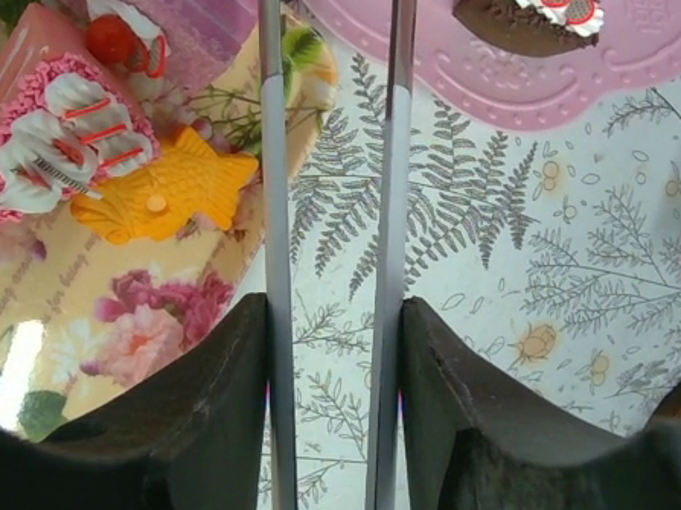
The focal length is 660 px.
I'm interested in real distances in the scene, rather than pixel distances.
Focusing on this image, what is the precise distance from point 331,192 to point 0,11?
0.428 ft

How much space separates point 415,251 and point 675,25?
0.156 metres

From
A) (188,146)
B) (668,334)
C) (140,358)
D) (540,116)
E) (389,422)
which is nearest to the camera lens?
(389,422)

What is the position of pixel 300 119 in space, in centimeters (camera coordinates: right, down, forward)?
(-1.5, -5.0, 24.2)

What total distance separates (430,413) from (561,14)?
19.5cm

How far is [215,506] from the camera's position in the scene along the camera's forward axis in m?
0.076

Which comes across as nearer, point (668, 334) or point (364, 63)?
point (364, 63)

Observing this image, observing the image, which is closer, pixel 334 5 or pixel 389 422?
pixel 389 422

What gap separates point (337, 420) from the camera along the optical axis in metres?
0.288

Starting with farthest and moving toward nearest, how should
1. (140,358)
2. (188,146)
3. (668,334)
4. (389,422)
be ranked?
1. (668,334)
2. (140,358)
3. (188,146)
4. (389,422)

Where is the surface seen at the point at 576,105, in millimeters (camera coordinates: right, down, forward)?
(100, -63, 277)

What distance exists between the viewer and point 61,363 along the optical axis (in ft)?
0.767

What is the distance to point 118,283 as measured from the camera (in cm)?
23.6

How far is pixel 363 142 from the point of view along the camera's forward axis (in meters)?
0.264

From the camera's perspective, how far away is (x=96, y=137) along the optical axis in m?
0.175

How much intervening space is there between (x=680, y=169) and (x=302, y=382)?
219mm

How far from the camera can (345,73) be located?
0.255m

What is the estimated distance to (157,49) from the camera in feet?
0.628

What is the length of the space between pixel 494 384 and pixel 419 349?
0.79 inches

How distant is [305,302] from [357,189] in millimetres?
51

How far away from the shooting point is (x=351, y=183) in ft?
0.874

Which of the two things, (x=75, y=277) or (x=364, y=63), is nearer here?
(x=75, y=277)

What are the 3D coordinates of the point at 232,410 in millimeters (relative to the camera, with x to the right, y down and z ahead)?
(-14, 21, 88)
